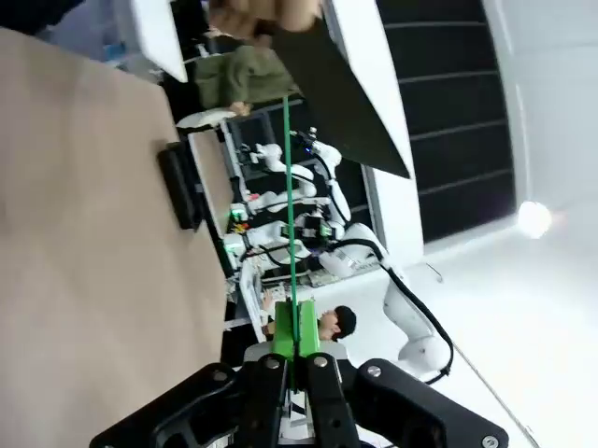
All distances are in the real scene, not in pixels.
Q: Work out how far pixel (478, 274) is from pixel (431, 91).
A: 2.87 m
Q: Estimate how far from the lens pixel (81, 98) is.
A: 0.34 m
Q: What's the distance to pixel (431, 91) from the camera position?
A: 4.70 m
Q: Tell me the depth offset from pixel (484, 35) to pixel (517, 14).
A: -0.75 m
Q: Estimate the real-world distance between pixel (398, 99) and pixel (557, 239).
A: 3.58 m
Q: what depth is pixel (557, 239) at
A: 4.55 m
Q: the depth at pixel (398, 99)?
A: 4.49 m
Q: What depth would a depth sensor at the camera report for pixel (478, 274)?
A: 4.41 m
